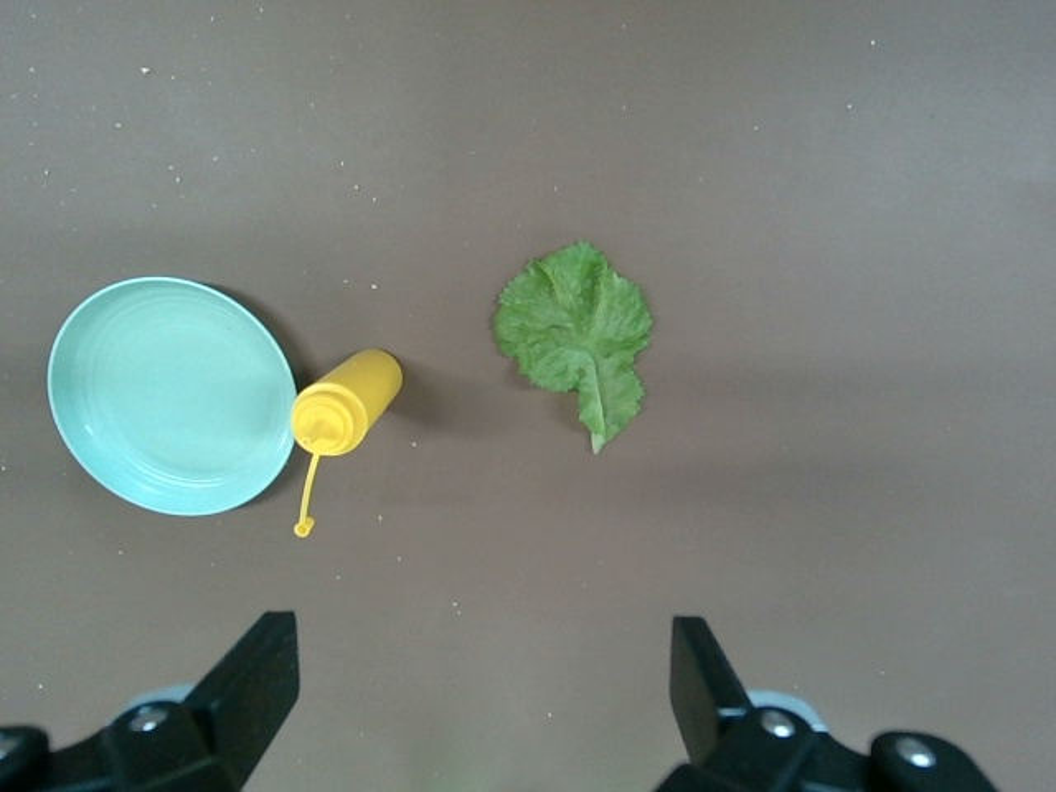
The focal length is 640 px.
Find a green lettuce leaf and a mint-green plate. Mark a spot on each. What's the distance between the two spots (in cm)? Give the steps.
Green lettuce leaf: pixel (573, 320), depth ≈ 51.5 cm
Mint-green plate: pixel (170, 386), depth ≈ 52.6 cm
Gap across the image ≈ 33.7 cm
Depth gap = 52.6 - 51.5 = 1.1 cm
Total distance = sqrt(gap across the image^2 + depth gap^2) = sqrt(33.7^2 + 1.1^2) = 33.7 cm
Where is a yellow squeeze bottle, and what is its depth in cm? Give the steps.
Location: (335, 411)
Opposite edges: (291, 412), (351, 450)
Apparent span = sqrt((351 - 291)^2 + (450 - 412)^2) = 71 px
Actual span ≈ 4.2 cm
Depth = focal length * actual span / apparent span = 640 * 4.2 / 71 = 37.9 cm
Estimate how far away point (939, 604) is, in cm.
59.5
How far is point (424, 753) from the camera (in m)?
0.630
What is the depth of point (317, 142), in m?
0.485
